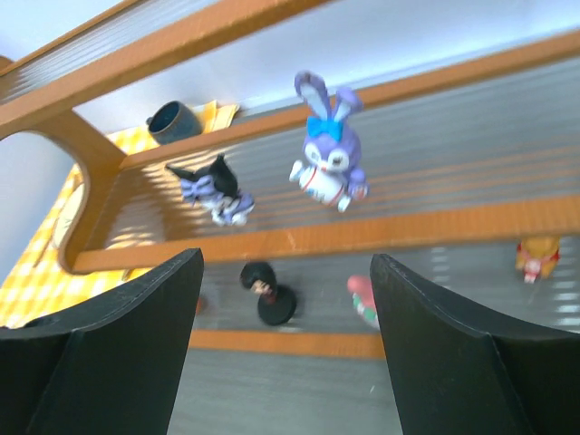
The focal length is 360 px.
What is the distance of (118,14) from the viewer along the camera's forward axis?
0.787ft

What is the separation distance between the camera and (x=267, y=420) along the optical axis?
345mm

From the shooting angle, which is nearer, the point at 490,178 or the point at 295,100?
the point at 490,178

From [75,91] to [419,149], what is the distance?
0.746ft

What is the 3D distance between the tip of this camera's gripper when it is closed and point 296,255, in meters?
0.09

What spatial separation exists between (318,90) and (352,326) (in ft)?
0.80

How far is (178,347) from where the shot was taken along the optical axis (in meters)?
0.12

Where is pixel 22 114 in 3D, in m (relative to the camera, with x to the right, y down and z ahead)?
(-0.165, -0.063, 0.215)

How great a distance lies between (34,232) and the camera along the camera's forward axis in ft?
2.56

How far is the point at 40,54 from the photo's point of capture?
281 millimetres

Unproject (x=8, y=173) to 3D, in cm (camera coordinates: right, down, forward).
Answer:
(-60.7, -9.3, 75.2)

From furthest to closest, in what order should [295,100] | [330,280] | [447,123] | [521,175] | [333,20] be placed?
[295,100]
[333,20]
[330,280]
[447,123]
[521,175]

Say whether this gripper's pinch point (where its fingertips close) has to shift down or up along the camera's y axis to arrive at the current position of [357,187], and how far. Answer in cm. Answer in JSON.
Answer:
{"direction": "up", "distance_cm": 3.7}

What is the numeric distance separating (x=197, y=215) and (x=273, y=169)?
0.256ft

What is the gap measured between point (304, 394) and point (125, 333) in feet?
0.99

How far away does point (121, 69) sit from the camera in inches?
6.91

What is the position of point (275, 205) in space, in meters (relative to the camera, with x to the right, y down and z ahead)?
(-0.012, -0.009, 0.279)

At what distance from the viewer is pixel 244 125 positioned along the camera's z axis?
0.34m

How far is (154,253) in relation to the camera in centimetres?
30.0

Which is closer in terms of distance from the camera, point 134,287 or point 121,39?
point 134,287

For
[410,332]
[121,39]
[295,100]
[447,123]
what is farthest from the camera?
[295,100]

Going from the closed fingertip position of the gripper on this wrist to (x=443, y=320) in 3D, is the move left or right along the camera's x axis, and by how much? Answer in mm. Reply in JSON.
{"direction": "right", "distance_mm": 37}

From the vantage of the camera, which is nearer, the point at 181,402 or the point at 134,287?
the point at 134,287

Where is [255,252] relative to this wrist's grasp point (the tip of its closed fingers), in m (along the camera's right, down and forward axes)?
(-0.023, 0.007, 0.103)

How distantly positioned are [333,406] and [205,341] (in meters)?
0.16

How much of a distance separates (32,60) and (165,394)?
0.31 metres

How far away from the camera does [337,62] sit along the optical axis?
1.789 feet
